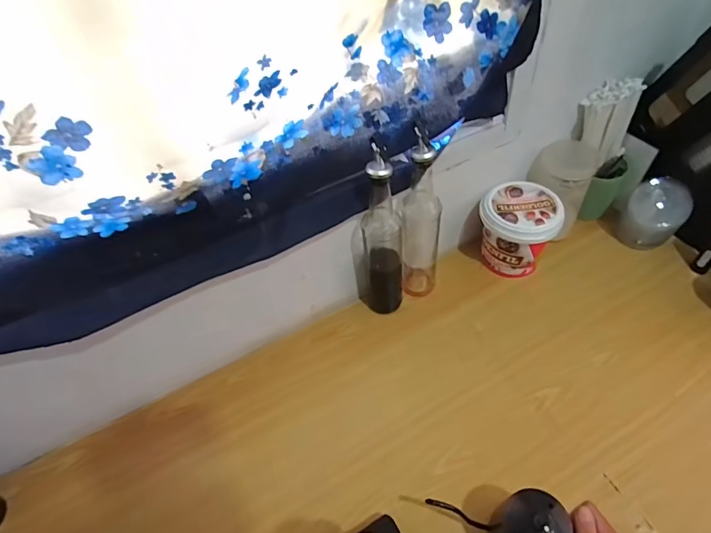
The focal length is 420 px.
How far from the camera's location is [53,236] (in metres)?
0.43

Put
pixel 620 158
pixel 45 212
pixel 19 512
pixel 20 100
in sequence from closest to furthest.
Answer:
pixel 20 100 → pixel 45 212 → pixel 19 512 → pixel 620 158

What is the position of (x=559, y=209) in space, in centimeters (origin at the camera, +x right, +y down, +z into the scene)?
(33.3, -9.1, 65.5)

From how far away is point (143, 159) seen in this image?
0.40 meters

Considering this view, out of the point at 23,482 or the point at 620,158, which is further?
the point at 620,158

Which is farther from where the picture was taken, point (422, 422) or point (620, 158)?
point (620, 158)

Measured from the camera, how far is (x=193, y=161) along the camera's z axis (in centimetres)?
43.3

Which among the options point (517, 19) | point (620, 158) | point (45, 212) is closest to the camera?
point (45, 212)

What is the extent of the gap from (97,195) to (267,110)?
0.18 m

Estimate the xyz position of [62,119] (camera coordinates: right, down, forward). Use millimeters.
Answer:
(-223, -113, 338)

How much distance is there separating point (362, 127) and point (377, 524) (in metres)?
0.49

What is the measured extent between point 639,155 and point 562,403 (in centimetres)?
47.8

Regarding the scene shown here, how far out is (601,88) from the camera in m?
0.67

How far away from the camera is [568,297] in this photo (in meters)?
0.69

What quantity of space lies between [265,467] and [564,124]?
2.371ft

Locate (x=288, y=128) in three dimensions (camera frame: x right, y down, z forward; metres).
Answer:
(-0.074, -0.158, 0.486)

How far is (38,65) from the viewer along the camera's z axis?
319 mm

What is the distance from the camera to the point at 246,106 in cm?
41.2

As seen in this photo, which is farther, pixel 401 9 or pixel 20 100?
pixel 401 9

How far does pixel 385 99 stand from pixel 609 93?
41.3cm

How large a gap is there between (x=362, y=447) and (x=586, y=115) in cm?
64.2

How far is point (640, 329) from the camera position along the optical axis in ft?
2.16

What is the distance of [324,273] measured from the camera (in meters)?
0.72
